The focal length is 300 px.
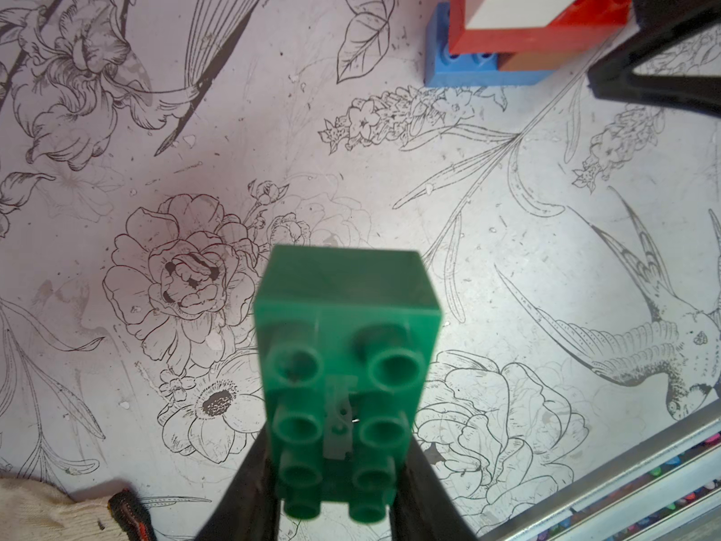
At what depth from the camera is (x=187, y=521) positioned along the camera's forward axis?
0.721 ft

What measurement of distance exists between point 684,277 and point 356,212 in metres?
0.210

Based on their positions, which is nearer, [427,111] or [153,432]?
[427,111]

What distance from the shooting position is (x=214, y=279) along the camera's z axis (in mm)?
191

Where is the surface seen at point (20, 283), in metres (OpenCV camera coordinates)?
(-0.227, 0.008, 0.185)

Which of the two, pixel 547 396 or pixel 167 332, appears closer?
pixel 167 332

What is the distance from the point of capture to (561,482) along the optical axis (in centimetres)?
22.8

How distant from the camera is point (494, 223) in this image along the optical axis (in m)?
0.195

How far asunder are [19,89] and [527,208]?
1.042ft

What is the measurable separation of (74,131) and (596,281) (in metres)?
0.338

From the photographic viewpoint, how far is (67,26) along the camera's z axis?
16.2cm

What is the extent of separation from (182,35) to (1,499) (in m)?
0.326

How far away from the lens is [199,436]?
0.209 metres

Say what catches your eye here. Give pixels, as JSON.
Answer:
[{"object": "green brick", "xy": [346, 318]}]

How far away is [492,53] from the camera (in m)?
0.153

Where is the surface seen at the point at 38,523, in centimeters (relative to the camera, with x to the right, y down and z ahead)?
(-23.2, 17.1, 20.2)

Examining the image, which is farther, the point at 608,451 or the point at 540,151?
the point at 608,451

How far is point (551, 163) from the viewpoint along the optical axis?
19.1 cm
